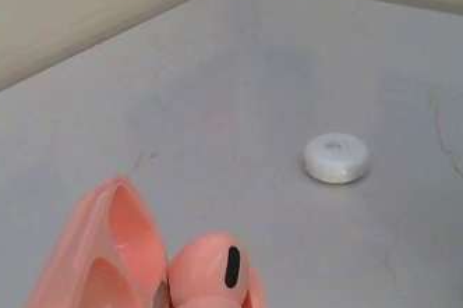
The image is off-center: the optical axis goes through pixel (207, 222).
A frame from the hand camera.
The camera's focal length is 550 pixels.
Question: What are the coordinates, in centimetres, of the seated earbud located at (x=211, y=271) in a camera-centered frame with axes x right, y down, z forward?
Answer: 0.1, 0.9, 9.6

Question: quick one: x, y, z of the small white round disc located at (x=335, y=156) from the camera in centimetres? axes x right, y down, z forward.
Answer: 9.5, -4.8, 40.5

